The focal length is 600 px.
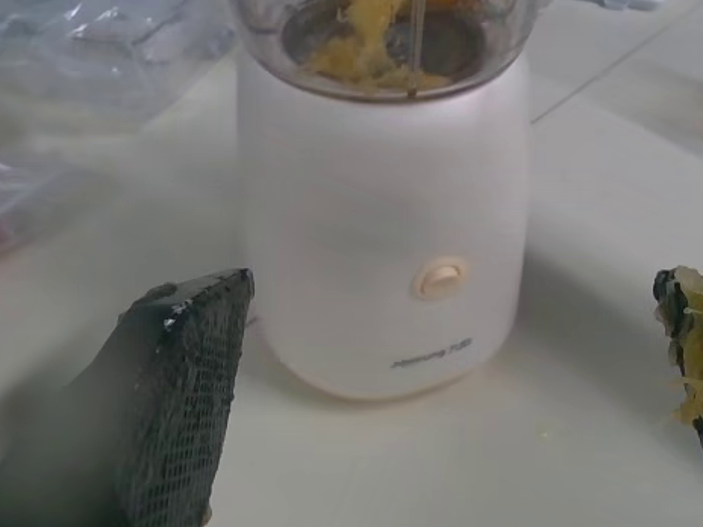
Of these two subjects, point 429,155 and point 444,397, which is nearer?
point 429,155

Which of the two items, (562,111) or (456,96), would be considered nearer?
(456,96)

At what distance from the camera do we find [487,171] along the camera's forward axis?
21.5cm

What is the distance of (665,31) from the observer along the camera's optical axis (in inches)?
21.05

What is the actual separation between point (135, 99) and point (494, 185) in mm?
309

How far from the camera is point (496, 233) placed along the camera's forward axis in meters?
0.237

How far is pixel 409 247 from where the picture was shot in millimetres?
227

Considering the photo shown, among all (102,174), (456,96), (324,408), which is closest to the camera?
(456,96)

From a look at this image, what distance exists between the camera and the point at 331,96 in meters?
0.200

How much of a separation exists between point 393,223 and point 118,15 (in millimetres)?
363

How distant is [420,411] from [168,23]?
0.367 metres

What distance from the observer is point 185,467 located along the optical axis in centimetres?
7.4

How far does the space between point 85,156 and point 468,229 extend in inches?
11.80

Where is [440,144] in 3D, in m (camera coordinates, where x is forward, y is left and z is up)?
(0.201, -0.030, 0.041)

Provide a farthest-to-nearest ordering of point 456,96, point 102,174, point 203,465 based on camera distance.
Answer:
point 102,174 > point 456,96 > point 203,465

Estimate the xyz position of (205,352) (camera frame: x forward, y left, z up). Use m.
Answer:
(0.080, 0.019, -0.012)

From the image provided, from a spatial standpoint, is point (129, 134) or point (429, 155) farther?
point (129, 134)

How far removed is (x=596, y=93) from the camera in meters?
0.466

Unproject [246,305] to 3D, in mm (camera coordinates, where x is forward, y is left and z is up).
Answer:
(101, 17, -7)

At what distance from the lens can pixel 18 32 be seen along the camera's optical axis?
0.429 m

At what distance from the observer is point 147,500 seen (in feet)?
0.211

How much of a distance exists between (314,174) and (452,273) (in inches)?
2.68

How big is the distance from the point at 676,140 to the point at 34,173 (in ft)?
1.468
